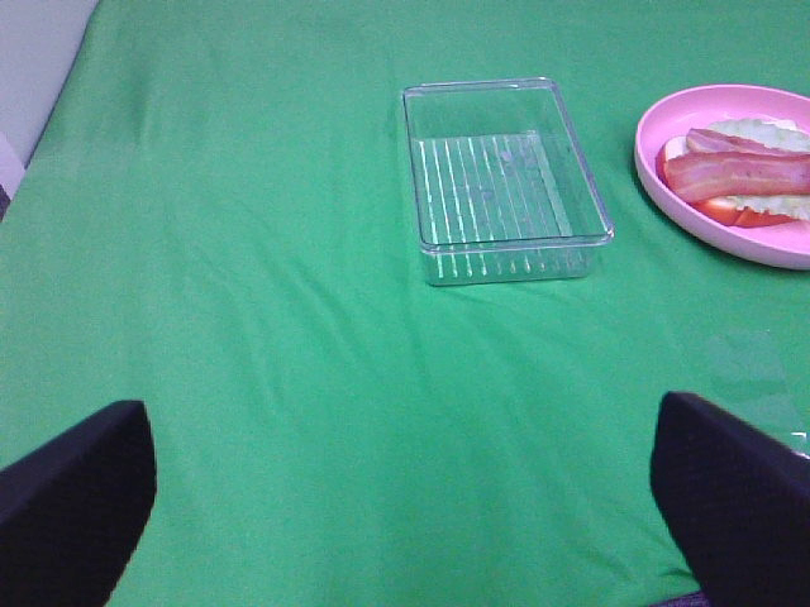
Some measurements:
### If an object sitting exactly at the photo's centre swapped places with the bacon seen at (x=741, y=171), which way would the bacon seen at (x=741, y=171) move, left or right?
left

### Would the bacon seen at (x=741, y=171) get closer to the centre if the camera's view shifted left?
no

